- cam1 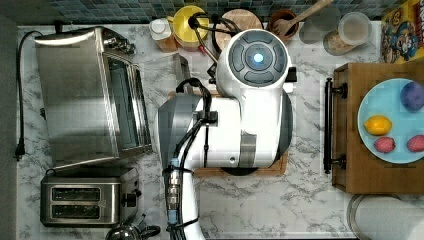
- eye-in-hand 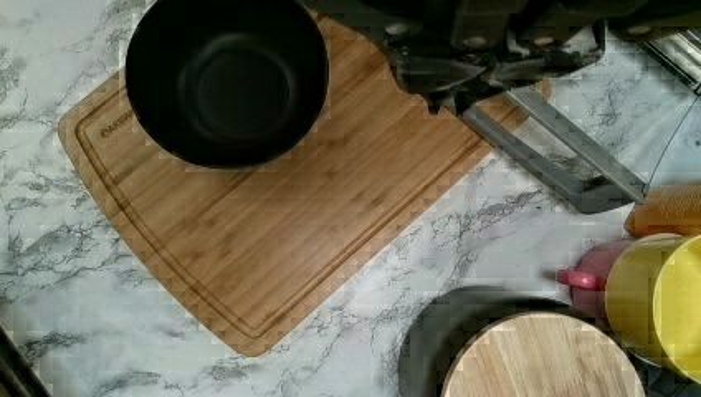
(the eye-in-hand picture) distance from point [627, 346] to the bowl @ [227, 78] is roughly 16.7in
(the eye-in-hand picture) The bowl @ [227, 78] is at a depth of 19.3in.
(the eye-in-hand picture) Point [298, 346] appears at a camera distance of 19.3in.
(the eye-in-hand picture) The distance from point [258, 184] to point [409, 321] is 7.8in.
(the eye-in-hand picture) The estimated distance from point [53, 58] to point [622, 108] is 22.8in.
